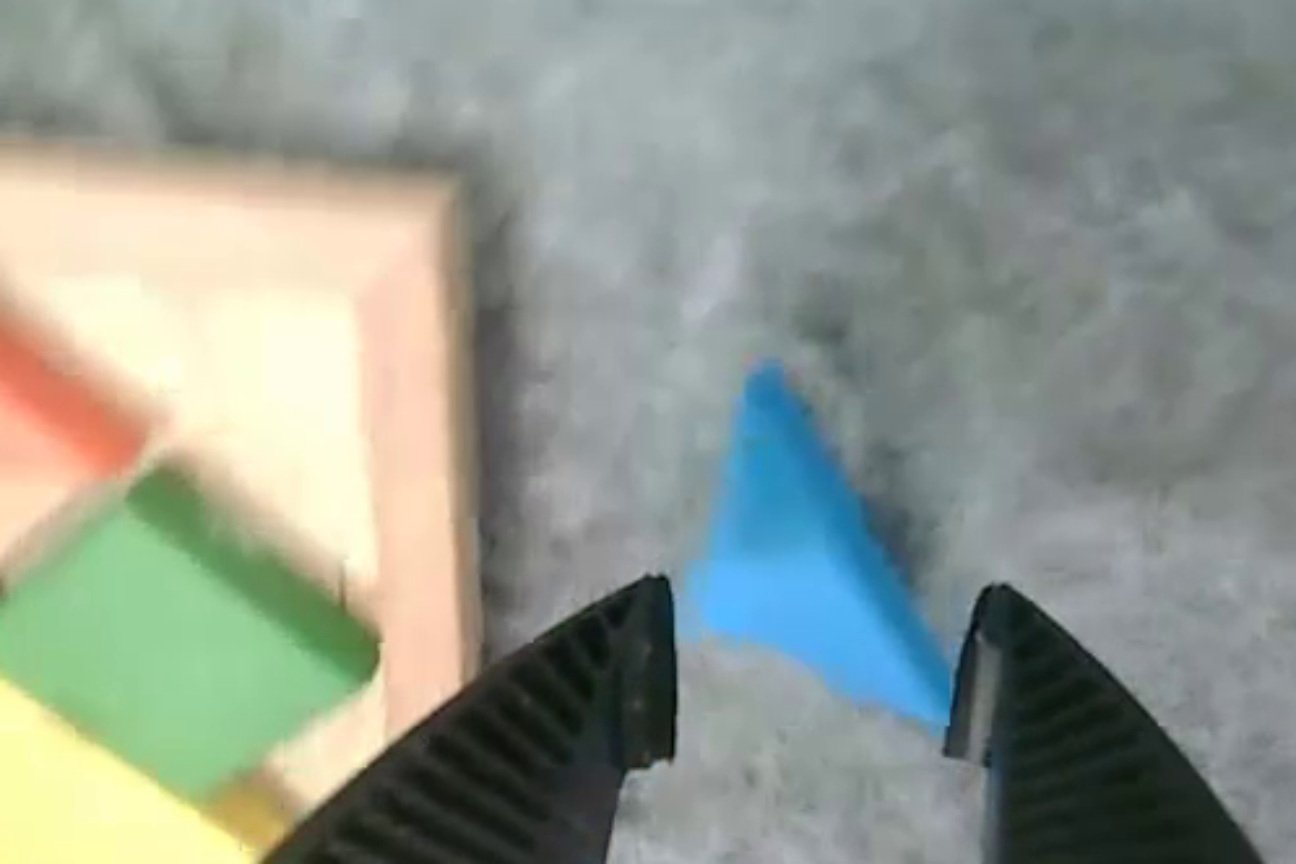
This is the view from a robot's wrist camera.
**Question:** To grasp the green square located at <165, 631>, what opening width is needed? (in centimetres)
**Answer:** Looks like 3.5cm.

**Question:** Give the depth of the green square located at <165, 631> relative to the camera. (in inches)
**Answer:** Roughly 5.5in from the viewpoint.

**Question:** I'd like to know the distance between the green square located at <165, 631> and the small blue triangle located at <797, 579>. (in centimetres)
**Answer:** The distance is about 7.5cm.

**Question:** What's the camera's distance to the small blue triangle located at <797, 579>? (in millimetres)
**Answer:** Approximately 132mm.

